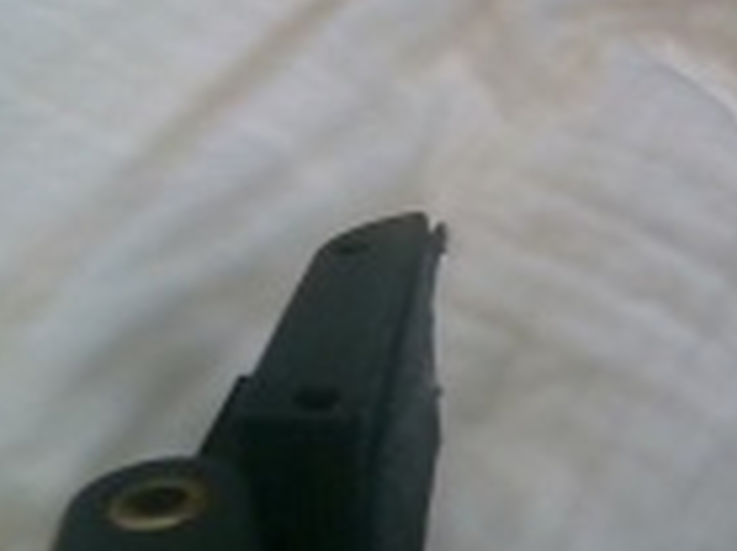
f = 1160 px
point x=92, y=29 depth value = 18.3 cm.
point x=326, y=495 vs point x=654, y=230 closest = Point x=326, y=495.
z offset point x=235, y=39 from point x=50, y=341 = 3.1 cm.
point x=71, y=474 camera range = 14.8 cm.
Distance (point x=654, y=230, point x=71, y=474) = 9.5 cm.
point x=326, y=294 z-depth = 9.2 cm.
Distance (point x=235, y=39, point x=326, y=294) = 10.4 cm.
